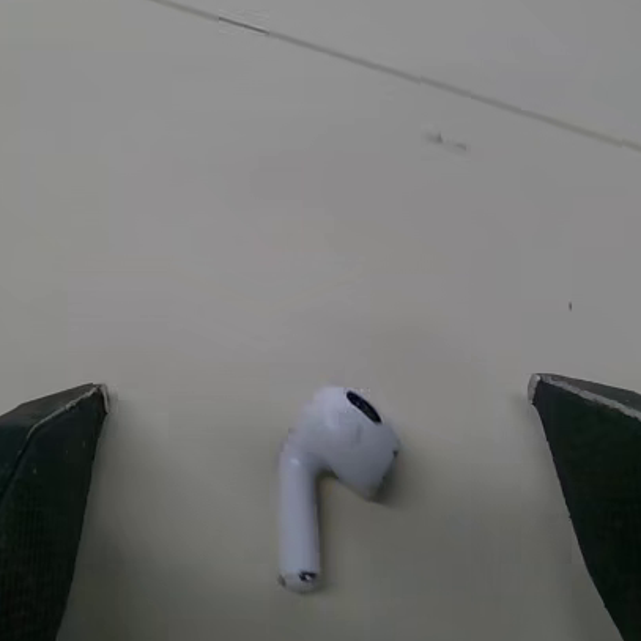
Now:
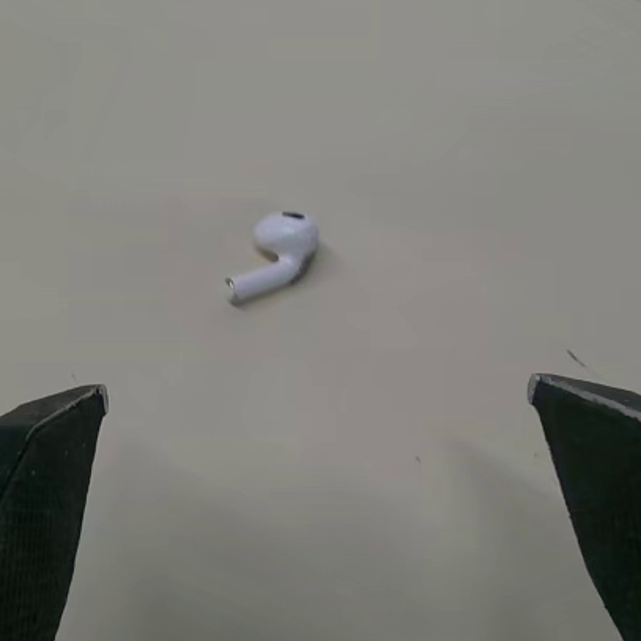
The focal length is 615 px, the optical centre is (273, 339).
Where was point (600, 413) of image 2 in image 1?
on the gripper
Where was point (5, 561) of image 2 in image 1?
on the gripper
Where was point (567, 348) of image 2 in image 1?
out of view
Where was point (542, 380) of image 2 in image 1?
on the gripper
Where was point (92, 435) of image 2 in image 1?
on the gripper
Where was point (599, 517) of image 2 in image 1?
on the gripper
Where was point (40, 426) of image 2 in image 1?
on the gripper
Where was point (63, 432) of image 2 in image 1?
on the gripper
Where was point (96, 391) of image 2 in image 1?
on the gripper
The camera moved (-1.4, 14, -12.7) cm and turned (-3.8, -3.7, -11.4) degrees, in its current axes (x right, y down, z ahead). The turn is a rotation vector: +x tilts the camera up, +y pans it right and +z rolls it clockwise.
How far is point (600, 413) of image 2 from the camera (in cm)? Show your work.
Same point in image 1: it moves with the camera, so can't triangulate
Depth ≈ 8.2 cm
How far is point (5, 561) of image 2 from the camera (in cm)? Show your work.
Same point in image 1: it moves with the camera, so can't triangulate
Depth ≈ 6.3 cm
